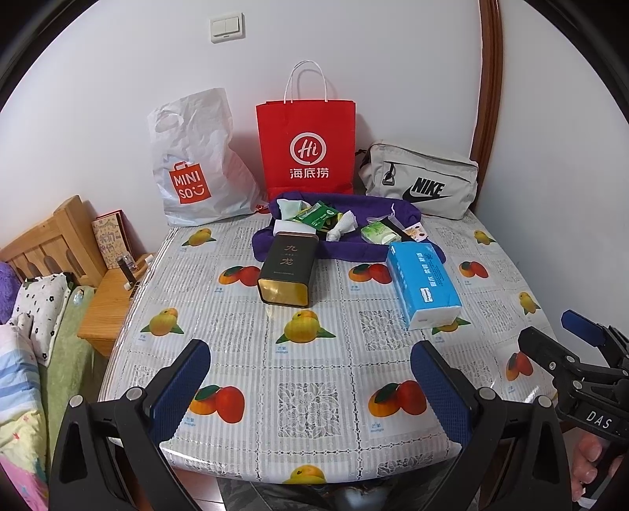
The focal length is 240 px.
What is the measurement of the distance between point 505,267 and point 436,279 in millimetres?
297

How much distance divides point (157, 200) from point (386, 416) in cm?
84.7

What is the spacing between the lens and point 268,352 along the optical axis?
0.333m

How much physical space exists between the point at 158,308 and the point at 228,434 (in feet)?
0.880

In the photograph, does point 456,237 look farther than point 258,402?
Yes

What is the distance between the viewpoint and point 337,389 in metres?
0.295

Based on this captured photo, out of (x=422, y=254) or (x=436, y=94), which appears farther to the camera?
(x=436, y=94)

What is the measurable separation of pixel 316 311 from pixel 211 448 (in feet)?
0.869

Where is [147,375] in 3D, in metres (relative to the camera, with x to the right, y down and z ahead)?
(-0.255, 0.160, 0.290)

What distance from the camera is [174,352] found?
1.066 feet

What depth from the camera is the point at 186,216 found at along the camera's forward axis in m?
0.539

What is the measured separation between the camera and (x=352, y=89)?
20.33 inches

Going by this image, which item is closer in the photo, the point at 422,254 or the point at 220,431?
the point at 220,431

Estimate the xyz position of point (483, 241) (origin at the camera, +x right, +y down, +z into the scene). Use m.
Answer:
(0.469, -0.086, 0.529)

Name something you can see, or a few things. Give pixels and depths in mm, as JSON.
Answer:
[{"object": "green sachet", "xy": [319, 214], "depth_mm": 500}, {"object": "red paper bag", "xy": [309, 149], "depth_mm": 521}, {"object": "blue tissue pack", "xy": [425, 284], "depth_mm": 348}, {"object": "white wad", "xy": [340, 228], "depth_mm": 482}, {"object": "white MINISO plastic bag", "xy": [197, 169], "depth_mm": 440}, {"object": "grey Nike pouch", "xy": [423, 181], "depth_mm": 550}]

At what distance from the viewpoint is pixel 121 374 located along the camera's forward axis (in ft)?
0.927

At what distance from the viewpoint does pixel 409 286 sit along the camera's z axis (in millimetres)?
352

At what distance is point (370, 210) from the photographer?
0.592 m
